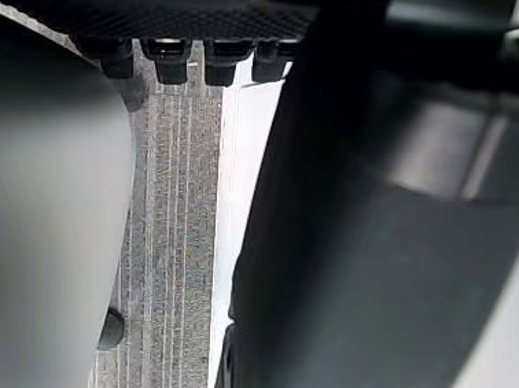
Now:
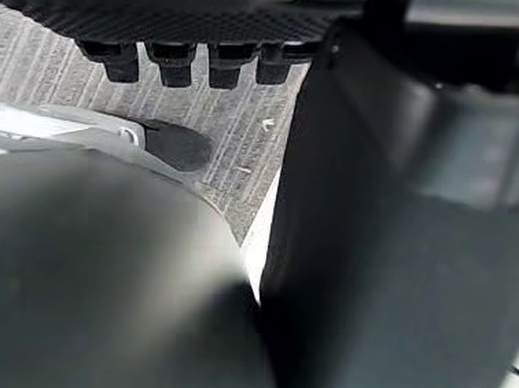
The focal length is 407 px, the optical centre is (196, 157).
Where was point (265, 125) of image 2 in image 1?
hidden
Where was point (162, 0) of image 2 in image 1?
on the gripper
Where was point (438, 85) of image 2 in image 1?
on the gripper
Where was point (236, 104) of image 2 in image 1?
hidden
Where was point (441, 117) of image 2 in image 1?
on the gripper
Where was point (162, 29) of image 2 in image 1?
on the gripper
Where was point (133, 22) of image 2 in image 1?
on the gripper
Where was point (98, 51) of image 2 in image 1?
on the gripper
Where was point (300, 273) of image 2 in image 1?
on the gripper
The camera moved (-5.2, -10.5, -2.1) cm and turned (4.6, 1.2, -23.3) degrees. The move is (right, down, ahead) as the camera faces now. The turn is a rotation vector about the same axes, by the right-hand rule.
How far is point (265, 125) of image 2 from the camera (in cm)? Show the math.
Same point in image 1: hidden, so can't triangulate
Depth by eye ≈ 62.6 cm
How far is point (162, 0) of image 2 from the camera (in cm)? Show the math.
Same point in image 1: it moves with the camera, so can't triangulate
Depth by eye ≈ 6.6 cm
